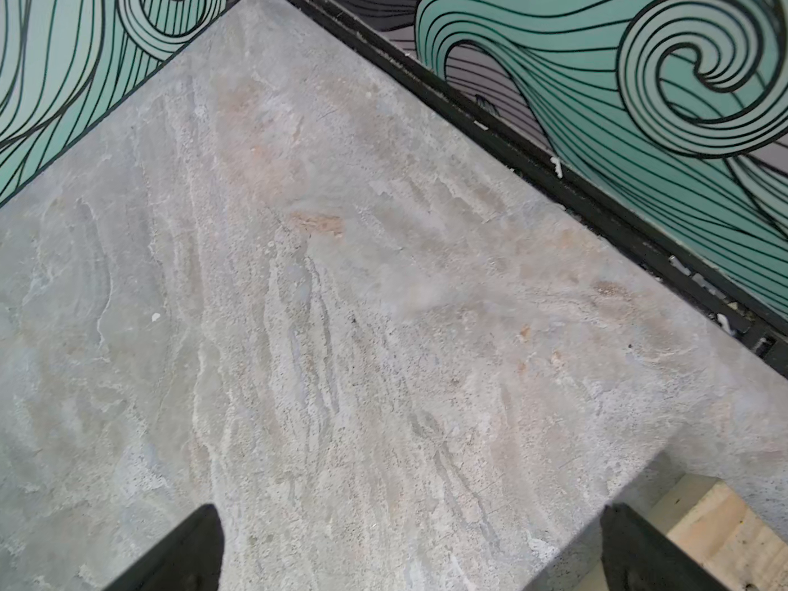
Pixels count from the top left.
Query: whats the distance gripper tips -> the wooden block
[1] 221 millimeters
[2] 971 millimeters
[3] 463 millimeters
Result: 1
